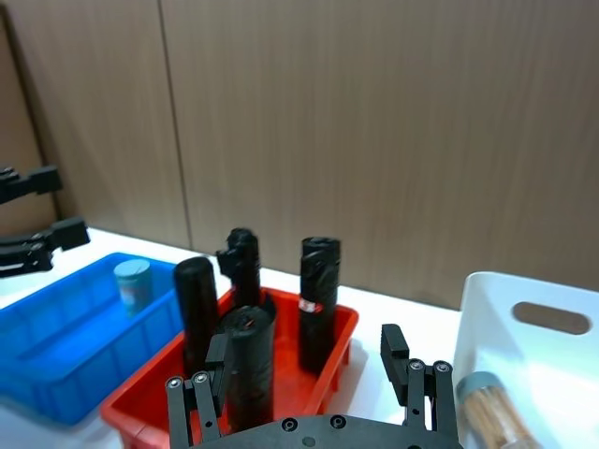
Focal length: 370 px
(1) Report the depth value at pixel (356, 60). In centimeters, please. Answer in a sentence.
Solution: Relative to the camera, pixel (356, 60) sits at a depth of 50.6 cm.
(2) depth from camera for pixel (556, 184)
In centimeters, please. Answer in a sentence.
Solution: In camera coordinates, pixel (556, 184) has a depth of 46.2 cm.
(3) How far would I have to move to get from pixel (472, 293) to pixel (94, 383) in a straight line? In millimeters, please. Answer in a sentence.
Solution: Measured point to point, pixel (472, 293) and pixel (94, 383) are 447 mm apart.
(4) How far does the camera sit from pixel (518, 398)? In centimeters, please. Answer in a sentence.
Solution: The depth of pixel (518, 398) is 42.0 cm.
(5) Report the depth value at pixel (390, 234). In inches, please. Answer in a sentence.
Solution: Pixel (390, 234) lies at roughly 22.7 in from the camera.
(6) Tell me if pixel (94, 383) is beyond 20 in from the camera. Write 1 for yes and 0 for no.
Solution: 0
